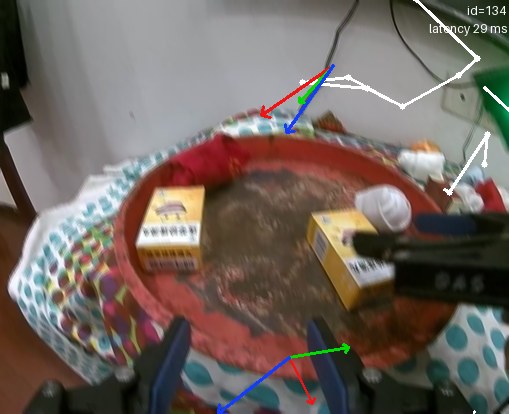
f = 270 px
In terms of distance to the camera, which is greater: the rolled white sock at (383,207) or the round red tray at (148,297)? the rolled white sock
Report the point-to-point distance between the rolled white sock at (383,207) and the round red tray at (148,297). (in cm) 21.8 centimetres
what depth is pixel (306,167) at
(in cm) 37.1 centimetres
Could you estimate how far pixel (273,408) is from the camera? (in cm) 13.3 centimetres
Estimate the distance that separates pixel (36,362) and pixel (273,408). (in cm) 101.1 centimetres
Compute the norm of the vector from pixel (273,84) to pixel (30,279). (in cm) 59.8 centimetres
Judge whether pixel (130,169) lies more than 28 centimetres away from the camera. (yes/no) yes
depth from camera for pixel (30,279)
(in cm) 32.8 centimetres
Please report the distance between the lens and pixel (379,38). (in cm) 40.4 centimetres
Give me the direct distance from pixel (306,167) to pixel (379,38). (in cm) 33.1 centimetres
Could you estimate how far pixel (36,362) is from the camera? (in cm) 59.4 centimetres
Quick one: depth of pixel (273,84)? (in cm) 52.7 centimetres
